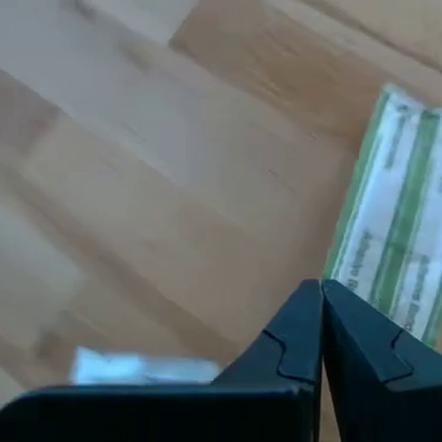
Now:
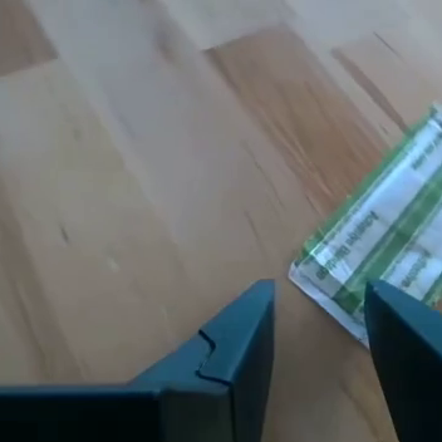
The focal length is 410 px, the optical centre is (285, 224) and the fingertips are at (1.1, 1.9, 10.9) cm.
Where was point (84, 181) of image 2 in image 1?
[141, 202]
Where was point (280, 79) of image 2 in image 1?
[241, 36]
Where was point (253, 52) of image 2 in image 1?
[205, 20]
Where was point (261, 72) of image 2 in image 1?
[222, 36]
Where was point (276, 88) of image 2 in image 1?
[243, 47]
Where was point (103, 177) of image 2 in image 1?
[152, 192]
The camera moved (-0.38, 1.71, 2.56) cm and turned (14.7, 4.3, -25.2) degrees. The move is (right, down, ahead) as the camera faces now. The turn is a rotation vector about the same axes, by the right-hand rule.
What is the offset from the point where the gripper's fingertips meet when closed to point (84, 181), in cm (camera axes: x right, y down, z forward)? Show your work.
Same point in image 1: (141, 202)
Lens distortion: small
With the camera's turn undone = (141, 202) rotated by (-14.7, -4.3, 25.2) degrees = (107, 237)
Parallax in y = 237 - 181 = 56 px
Pixels from centre = 237 - 224 = 13 px
Depth = (focal length * move down - pixels from centre * move ahead) / parallax = (410 * 1.71 - 13 * 2.56) / 56 = (701.1 - 33.28) / 56 = 667.82 / 56 = 11.9 cm
Right of the camera = (x - centre x) * depth / focal length = (84 - 285) * 11.9 / 410 = -5.8 cm
Down from the camera = (y - centre y) * depth / focal length = (181 - 224) * 11.9 / 410 = -1.2 cm
Offset = (right, down, depth) - fingertips = (-5.8, -1.2, 11.9) - (1.1, 1.9, 10.9) = (-6.9, -3.1, 1.0) cm
Is that point where the fingertips would close? no
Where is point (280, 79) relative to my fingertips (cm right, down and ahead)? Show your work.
Same point in image 1: (241, 36)
Lens distortion: small
With the camera's turn undone = (241, 36) rotated by (-14.7, -4.3, 25.2) degrees = (272, 142)
Parallax in y = 142 - 79 = 63 px
Pixels from centre = 142 - 224 = -82 px
Depth = (focal length * move down - pixels from centre * move ahead) / parallax = (410 * 1.71 - (-82) * 2.56) / 63 = (701.1 - (-209.92)) / 63 = 911.02 / 63 = 14.5 cm
Right of the camera = (x - centre x) * depth / focal length = (280 - 285) * 14.5 / 410 = -0.2 cm
Down from the camera = (y - centre y) * depth / focal length = (79 - 224) * 14.5 / 410 = -5.1 cm
Offset = (right, down, depth) - fingertips = (-0.2, -5.1, 14.5) - (1.1, 1.9, 10.9) = (-1.3, -7.0, 3.6) cm
Is that point where the fingertips would close? no
